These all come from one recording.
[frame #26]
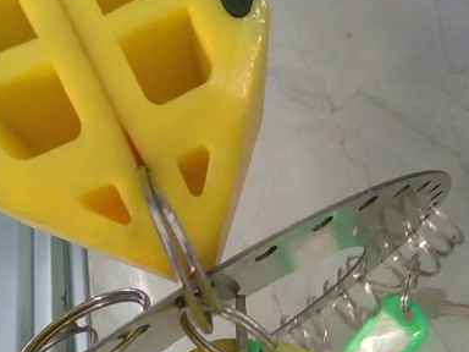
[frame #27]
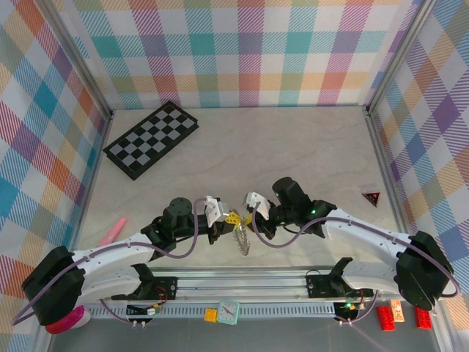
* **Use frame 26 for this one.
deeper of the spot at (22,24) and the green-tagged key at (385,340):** the green-tagged key at (385,340)
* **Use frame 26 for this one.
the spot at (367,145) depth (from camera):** 253 mm
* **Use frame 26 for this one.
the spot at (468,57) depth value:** 265 mm
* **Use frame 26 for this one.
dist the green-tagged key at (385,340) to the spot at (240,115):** 170 mm
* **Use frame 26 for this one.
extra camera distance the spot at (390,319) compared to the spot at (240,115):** 140 mm
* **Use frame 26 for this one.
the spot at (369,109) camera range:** 263 mm
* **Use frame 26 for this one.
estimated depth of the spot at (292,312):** 221 mm
